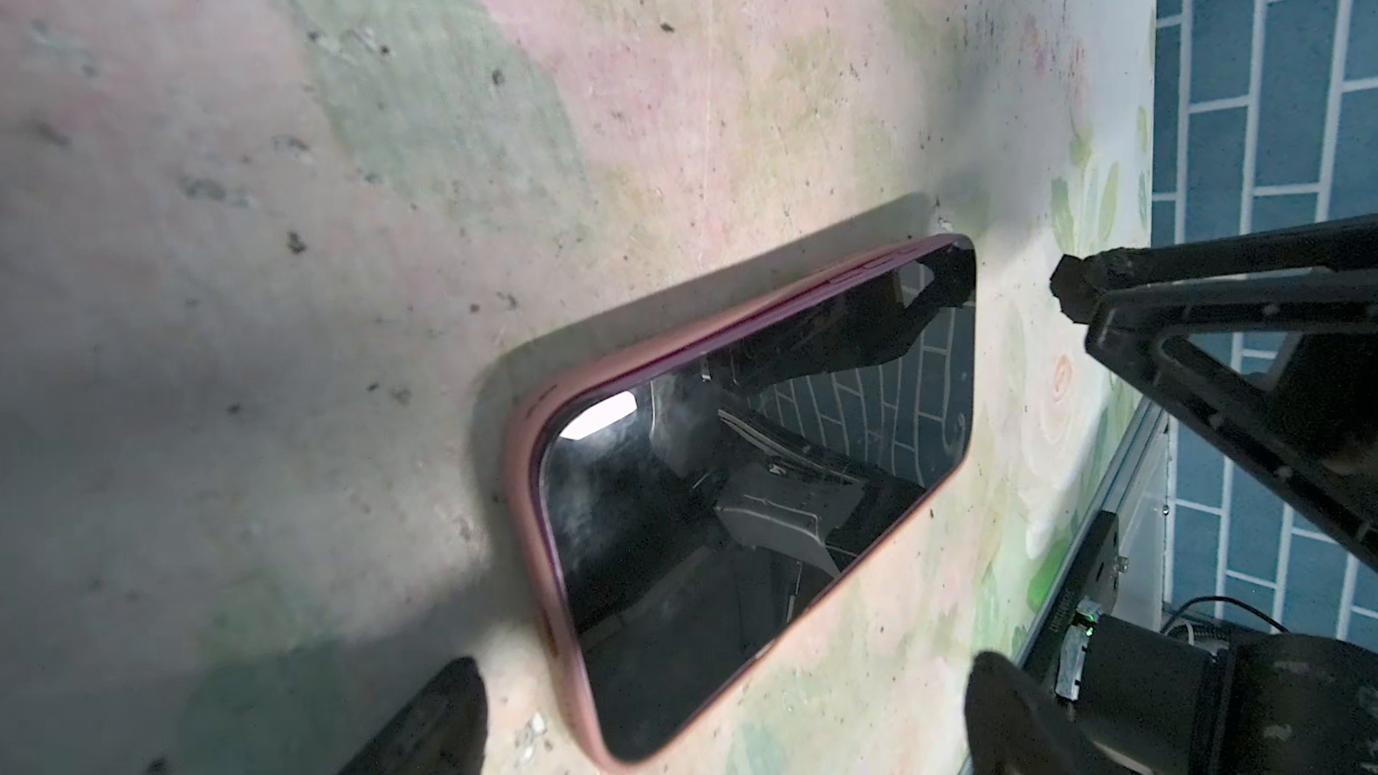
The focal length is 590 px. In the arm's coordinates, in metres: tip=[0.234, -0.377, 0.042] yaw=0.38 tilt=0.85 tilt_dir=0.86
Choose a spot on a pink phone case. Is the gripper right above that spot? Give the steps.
Pink phone case: at (527, 495)
Where the gripper would land: (630, 625)
Gap right in the image ≈ -0.018 m
Gap up in the image ≈ 0.028 m
Image right, in the arm's axes = (cos(yaw), sin(yaw)) = (cos(0.38), sin(0.38)) = (0.929, 0.371)
Image up, in the arm's axes = (-sin(yaw), cos(yaw)) = (-0.371, 0.929)
Move = gap right × image right + gap up × image up = -0.018 × (0.929, 0.371) + 0.028 × (-0.371, 0.929) = (-0.027, 0.019) m
Goal = tip + move = (0.234, -0.377) + (-0.027, 0.019) = (0.207, -0.358) m
Distance to move = √((-0.027)² + 0.019²) = 0.033 m
Lined up (within 0.02 m)? 0.033 ≥ 0.02, so no
